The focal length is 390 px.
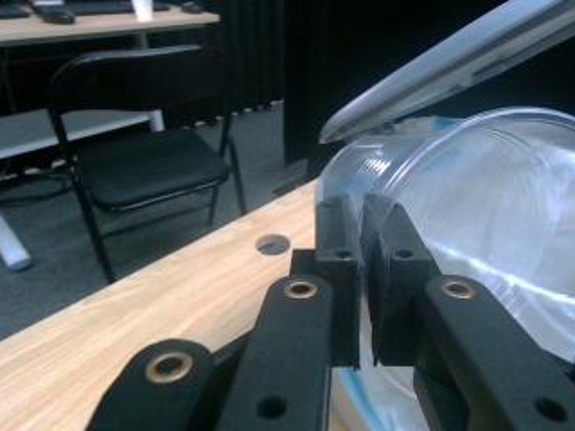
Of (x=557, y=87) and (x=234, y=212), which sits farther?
(x=234, y=212)

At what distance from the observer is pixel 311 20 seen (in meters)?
1.31

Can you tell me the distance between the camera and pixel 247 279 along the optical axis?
20.11 inches

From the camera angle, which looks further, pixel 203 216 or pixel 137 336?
pixel 203 216

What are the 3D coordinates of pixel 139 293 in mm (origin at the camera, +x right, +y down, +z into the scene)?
(-180, 96, 492)

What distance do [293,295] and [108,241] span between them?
1.58 metres

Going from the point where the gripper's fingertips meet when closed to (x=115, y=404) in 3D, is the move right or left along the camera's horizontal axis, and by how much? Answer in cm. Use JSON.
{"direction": "left", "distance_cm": 4.1}

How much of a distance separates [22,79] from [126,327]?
1691 millimetres

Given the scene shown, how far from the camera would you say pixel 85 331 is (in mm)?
446

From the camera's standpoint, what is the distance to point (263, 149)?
2.17 metres

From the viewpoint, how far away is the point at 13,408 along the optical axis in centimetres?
37.6

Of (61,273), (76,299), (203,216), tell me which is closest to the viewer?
(76,299)

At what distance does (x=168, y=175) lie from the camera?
108.8 cm

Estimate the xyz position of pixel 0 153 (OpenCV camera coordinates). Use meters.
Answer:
(-1.101, -0.240, 1.594)

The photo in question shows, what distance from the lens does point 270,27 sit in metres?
2.42

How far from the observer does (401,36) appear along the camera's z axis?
0.94 meters

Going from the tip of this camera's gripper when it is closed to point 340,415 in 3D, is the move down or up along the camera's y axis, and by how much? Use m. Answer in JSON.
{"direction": "down", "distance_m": 0.177}

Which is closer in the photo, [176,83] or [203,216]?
[176,83]

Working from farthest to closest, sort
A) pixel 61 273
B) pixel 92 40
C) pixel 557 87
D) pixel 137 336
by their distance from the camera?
pixel 92 40 → pixel 61 273 → pixel 557 87 → pixel 137 336

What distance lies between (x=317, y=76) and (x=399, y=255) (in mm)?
1381

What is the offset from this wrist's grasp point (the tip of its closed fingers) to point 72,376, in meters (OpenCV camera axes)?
(-0.230, 0.151, 0.289)

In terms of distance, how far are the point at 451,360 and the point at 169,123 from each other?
94.75 inches

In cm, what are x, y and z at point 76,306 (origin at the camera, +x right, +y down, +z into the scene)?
(-24.6, 10.7, 47.8)

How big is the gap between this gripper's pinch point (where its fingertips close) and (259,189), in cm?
172.3

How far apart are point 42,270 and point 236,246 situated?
1159 mm

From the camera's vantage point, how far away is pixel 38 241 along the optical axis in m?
1.55

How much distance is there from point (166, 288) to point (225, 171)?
67.5 centimetres
